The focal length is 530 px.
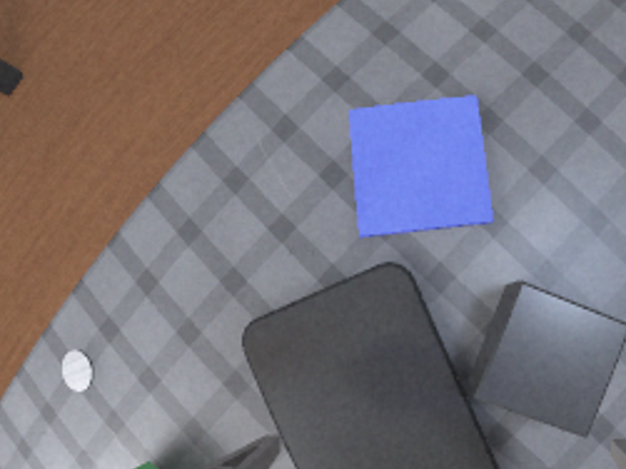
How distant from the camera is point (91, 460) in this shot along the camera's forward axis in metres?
0.234

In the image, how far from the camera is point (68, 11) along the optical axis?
1.482 metres

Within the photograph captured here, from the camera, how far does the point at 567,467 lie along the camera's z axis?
18.3cm

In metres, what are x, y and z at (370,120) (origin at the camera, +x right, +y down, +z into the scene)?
(0.023, -0.047, 0.215)

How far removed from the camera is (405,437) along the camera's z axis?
19.3cm

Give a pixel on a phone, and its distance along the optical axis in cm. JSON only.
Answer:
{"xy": [392, 452], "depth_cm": 19.3}

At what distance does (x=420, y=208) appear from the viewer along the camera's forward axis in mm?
206

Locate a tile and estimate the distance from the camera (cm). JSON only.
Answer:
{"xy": [420, 165], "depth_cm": 20.8}

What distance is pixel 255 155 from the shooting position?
23.1 centimetres

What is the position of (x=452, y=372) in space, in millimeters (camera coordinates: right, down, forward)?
(52, 53, 192)

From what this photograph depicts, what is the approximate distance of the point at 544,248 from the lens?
0.197 meters

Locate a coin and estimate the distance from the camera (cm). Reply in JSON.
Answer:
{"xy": [78, 370], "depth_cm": 23.8}

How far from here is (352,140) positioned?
216mm

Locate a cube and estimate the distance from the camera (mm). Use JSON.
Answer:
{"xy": [547, 357], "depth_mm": 154}
